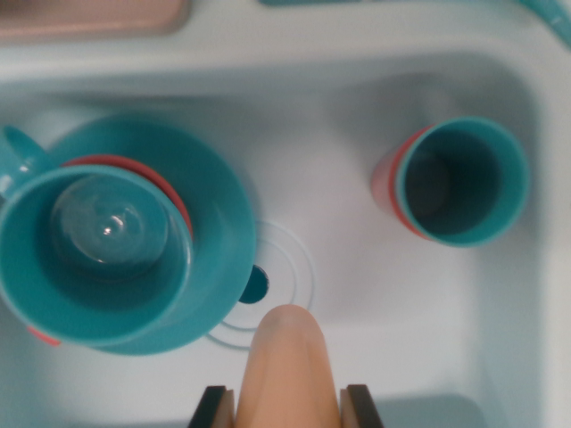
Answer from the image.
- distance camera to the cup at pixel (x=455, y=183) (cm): 22.0
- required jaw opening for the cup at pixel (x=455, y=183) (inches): 1.7
